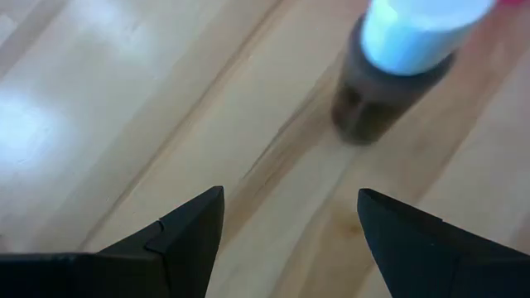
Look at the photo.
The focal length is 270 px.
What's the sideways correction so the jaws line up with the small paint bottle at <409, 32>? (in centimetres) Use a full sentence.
The sideways correction needed to align the end effector with the small paint bottle at <409, 32> is 2.4 centimetres to the right.
